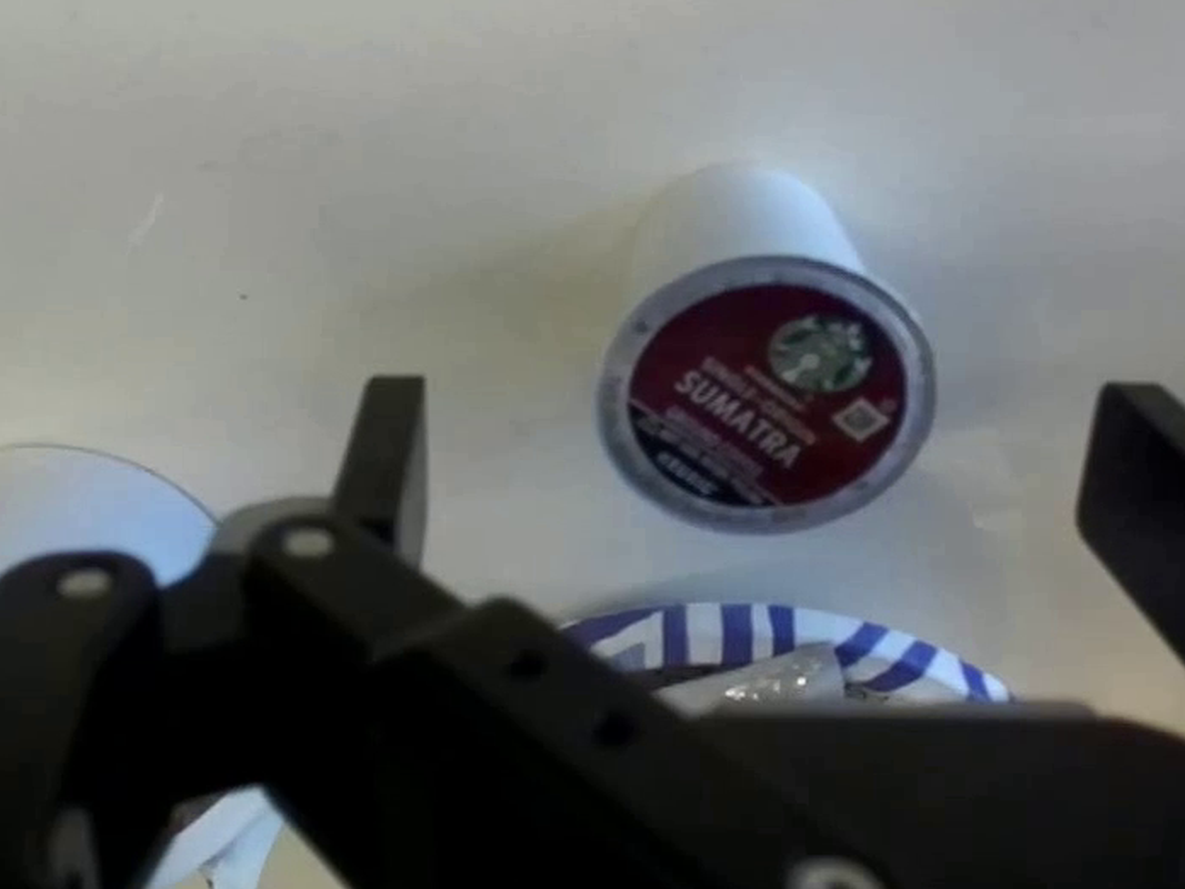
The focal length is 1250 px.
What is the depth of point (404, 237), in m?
0.223
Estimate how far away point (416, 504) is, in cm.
14.1
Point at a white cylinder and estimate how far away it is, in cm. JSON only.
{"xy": [770, 353], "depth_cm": 17.8}
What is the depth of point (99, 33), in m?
0.208
